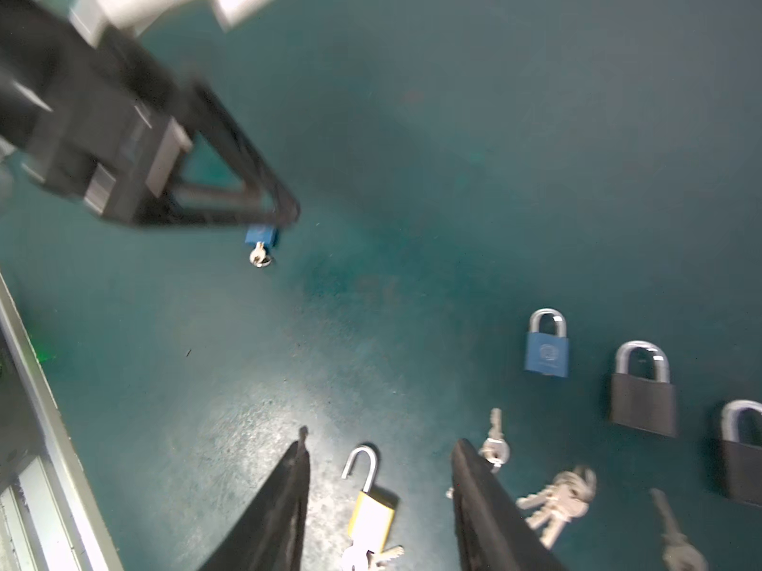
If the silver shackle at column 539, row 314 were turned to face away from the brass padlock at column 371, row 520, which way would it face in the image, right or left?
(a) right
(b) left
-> a
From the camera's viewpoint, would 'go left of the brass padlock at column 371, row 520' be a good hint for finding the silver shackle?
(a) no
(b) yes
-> a
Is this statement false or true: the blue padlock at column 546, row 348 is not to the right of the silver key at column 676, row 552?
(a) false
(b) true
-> b
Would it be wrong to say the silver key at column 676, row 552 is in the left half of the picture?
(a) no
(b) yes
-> b
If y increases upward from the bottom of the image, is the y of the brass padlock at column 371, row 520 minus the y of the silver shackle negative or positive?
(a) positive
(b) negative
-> b
